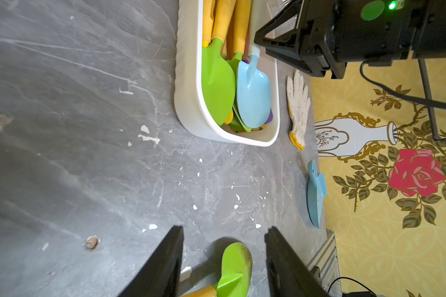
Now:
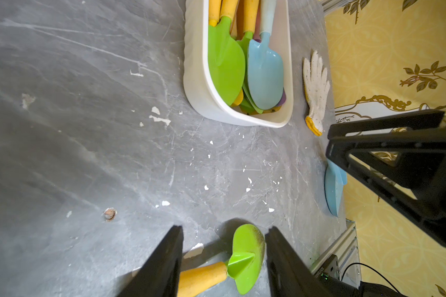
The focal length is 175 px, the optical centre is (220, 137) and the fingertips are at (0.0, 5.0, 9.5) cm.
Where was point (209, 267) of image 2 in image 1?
[198, 292]
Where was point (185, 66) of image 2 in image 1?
[176, 84]
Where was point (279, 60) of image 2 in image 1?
[266, 80]
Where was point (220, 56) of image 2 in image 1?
[211, 76]
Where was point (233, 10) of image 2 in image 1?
[224, 32]
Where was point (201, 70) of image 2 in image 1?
[193, 88]
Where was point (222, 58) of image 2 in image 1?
[213, 77]
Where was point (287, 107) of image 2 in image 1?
[273, 126]
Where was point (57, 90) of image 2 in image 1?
[38, 110]
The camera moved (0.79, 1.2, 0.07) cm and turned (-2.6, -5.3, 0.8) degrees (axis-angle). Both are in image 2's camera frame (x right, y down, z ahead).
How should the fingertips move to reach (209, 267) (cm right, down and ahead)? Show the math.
Match in image 1: (198, 292)
Lens distortion: small
With the camera's turn undone = (198, 292) rotated by (2.6, 5.3, -0.8) degrees = (217, 278)
Disparity in y = 278 − 267 = 11 px
Pixels from centre = 278 − 137 = 141 px
Depth = (focal length × move down − pixels from centre × move ahead) ÷ disparity = (175 × 1.2 − 141 × 0.07) ÷ 11 = (210 − 9.87) ÷ 11 = 200.13 ÷ 11 = 18.2 cm
Right of the camera ≈ -1.1 cm
Down from the camera ≈ 12.7 cm
From the fingertips = (right, down, depth) − fingertips = (-1.1, 12.7, 18.2) − (0.0, 5.0, 9.5) = (-1.1, 7.7, 8.7) cm
Between the fingers? no
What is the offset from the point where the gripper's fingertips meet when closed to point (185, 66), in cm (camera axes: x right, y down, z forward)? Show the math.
Match in image 1: (176, 84)
Lens distortion: small, but non-square pixels can throw off triangulation
Depth by eye ≈ 20.6 cm
Right of the camera ≈ -4.1 cm
Down from the camera ≈ -7.8 cm
From the fingertips = (right, down, depth) − fingertips = (-4.1, -7.8, 20.6) − (0.0, 5.0, 9.5) = (-4.1, -12.8, 11.1) cm
Between the fingers? no
